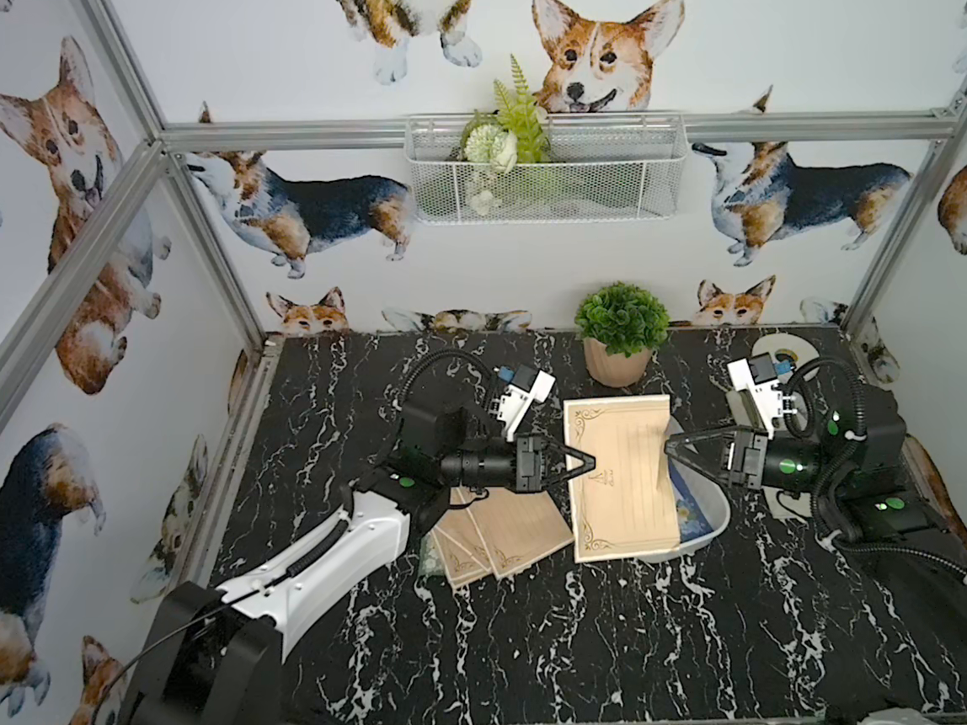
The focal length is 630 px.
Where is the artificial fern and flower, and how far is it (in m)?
(493, 146), 0.837 m
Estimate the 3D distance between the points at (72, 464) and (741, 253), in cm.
106.9
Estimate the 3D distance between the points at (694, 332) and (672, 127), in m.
0.441
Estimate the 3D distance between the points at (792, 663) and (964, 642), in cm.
38.7
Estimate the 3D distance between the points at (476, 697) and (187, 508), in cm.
57.1
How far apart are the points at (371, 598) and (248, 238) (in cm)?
65.3
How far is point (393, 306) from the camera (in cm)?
122.8
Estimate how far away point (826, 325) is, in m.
1.272
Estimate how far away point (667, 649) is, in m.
0.858
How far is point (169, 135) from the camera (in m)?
0.932
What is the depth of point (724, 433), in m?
0.642
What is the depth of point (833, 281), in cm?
119.8
